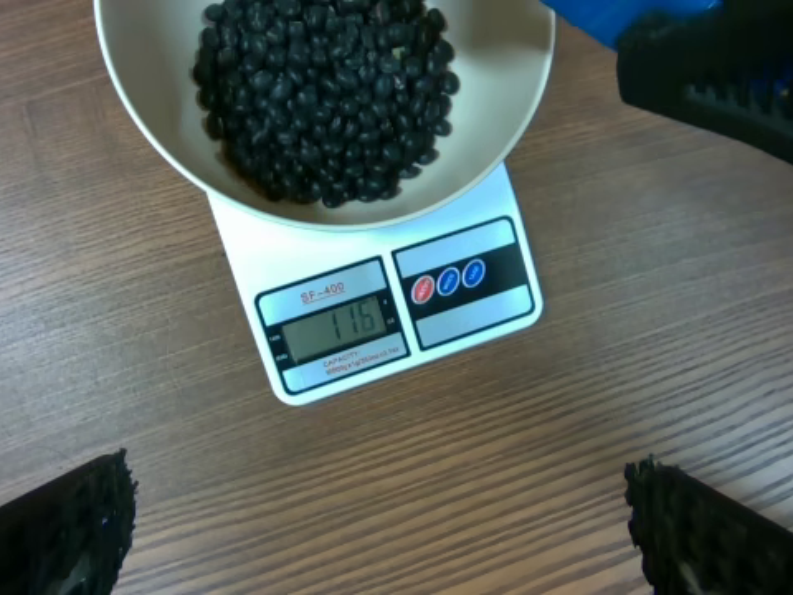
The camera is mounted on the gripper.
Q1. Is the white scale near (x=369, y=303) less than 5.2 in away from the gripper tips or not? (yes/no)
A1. no

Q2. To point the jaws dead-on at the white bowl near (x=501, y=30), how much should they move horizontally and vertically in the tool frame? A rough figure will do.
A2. right 5 cm, up 7 cm

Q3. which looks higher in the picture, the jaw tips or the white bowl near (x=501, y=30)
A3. the white bowl near (x=501, y=30)

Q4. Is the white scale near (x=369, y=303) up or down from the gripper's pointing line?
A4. down

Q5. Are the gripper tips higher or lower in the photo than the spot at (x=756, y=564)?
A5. higher

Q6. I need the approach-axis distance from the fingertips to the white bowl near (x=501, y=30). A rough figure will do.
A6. 19 cm

